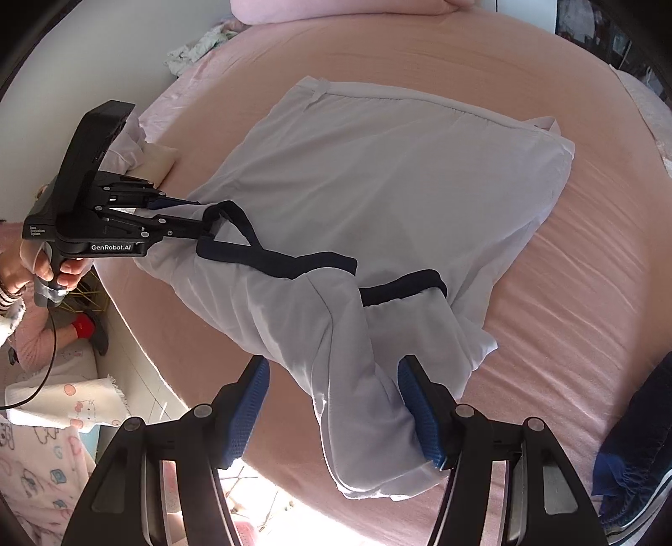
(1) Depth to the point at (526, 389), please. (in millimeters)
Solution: 153 mm
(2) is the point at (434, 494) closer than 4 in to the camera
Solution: no
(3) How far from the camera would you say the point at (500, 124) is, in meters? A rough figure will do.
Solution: 0.22 m
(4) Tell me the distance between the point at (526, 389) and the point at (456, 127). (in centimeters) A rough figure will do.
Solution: 27 cm
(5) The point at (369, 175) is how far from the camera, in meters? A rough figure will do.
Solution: 0.22 m
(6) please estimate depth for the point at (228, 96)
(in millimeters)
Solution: 390 mm
